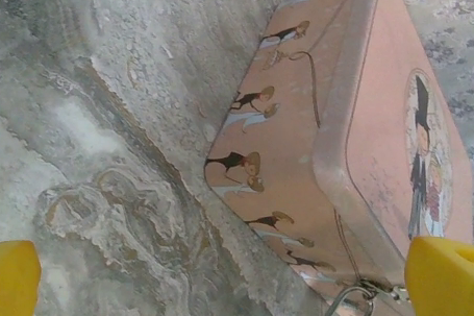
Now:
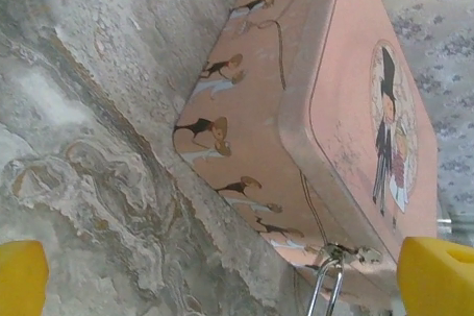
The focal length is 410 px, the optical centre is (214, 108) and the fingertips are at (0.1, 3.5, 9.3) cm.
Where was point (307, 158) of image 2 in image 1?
[343, 198]
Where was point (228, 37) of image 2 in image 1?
[259, 67]
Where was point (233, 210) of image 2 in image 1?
[262, 240]
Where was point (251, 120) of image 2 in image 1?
[285, 157]
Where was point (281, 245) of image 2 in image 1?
[311, 278]
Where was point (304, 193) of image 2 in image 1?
[338, 230]
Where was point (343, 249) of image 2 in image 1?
[377, 286]
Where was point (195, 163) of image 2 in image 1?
[226, 196]
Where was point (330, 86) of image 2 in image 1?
[366, 123]
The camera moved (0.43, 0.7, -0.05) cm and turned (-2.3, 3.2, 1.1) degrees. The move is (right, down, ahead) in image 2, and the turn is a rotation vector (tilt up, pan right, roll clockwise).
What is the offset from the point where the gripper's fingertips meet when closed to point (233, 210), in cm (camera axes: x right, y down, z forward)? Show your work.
In image 1: (262, 240)
Lens distortion: small
Corrected for the turn = (262, 240) rotated by (2.3, -3.2, -1.1) degrees = (241, 221)
Shift in y = 221 − 210 = 11 px
Pixels from centre = 221 − 108 = 113 px
Depth = (focal length × move down − pixels from centre × move ahead) ÷ shift = (410 × 0.7 − 113 × (-0.05)) ÷ 11 = (287 − (-5.65)) ÷ 11 = 292.65 ÷ 11 = 26.6 cm
Right of the camera = (x − centre x) × depth ÷ focal length = (233 − 214) × 26.6 ÷ 410 = 1.2 cm
Down from the camera = (y − centre y) × depth ÷ focal length = (210 − 108) × 26.6 ÷ 410 = 6.6 cm
Offset = (right, down, depth) − fingertips = (1.2, 6.6, 26.6) − (0.1, 3.5, 9.3) = (1.1, 3.1, 17.3) cm
Between the fingers? no
